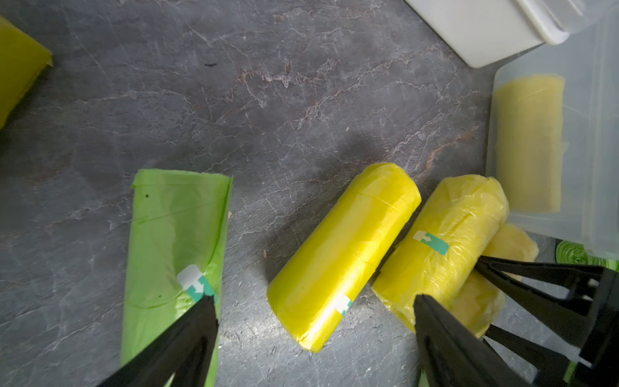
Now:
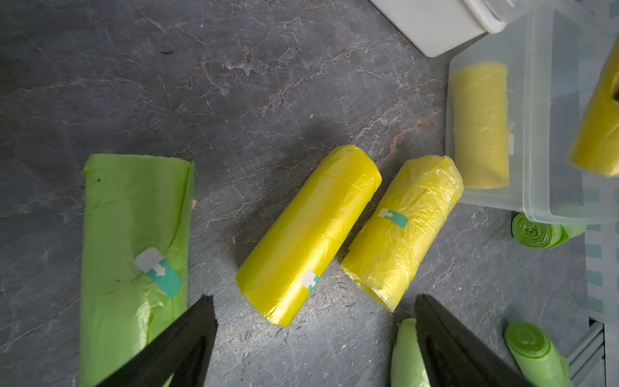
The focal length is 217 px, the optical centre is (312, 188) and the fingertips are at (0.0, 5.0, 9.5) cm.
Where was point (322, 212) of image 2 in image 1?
[357, 233]
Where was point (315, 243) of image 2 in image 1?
[350, 267]
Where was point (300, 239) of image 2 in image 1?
[333, 260]
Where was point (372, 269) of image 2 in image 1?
[409, 298]
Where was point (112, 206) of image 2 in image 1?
[157, 222]
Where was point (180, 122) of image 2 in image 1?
[219, 133]
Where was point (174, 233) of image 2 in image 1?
[213, 249]
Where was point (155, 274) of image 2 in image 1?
[194, 291]
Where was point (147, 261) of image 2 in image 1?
[187, 277]
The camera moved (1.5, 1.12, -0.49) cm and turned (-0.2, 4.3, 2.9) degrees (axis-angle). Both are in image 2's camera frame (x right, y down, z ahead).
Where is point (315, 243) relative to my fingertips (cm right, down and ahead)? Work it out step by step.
Same point in image 1: (350, 267)
Lens distortion: small
With the camera's turn undone = (350, 267) rotated by (0.2, -4.3, -2.9) degrees = (337, 264)
Disparity in x = 337 − 315 = 22 px
Pixels from centre = 337 − 312 = 25 px
Depth = (focal length × move right − pixels from centre × move ahead) ÷ disparity = (217 × 1.5 − 25 × (-0.49)) ÷ 22 = (325.5 − (-12.25)) ÷ 22 = 337.75 ÷ 22 = 15.4 cm
Right of the camera ≈ 0.3 cm
Down from the camera ≈ 3.7 cm
From the fingertips = (right, down, depth) − fingertips = (0.3, 3.7, 15.4) − (0.0, 5.0, 9.5) = (0.3, -1.3, 5.9) cm
Would the fingertips close on that exact spot? no
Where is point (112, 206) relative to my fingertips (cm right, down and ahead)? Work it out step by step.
Same point in image 1: (157, 222)
Lens distortion: small
With the camera's turn undone = (157, 222) rotated by (0.2, -4.3, -2.9) degrees = (133, 232)
Disparity in y = 232 − 206 = 26 px
Pixels from centre = 232 − 188 = 44 px
Depth = (focal length × move down − pixels from centre × move ahead) ÷ disparity = (217 × 1.12 − 44 × (-0.49)) ÷ 26 = (243.04 − (-21.56)) ÷ 26 = 264.6 ÷ 26 = 10.2 cm
Right of the camera = (x − centre x) × depth ÷ focal length = (112 − 312) × 10.2 ÷ 217 = -9.4 cm
Down from the camera = (y − centre y) × depth ÷ focal length = (206 − 188) × 10.2 ÷ 217 = 0.8 cm
From the fingertips = (right, down, depth) − fingertips = (-9.4, 0.8, 10.2) − (0.0, 5.0, 9.5) = (-9.4, -4.2, 0.7) cm
Would the fingertips close on that exact spot? no
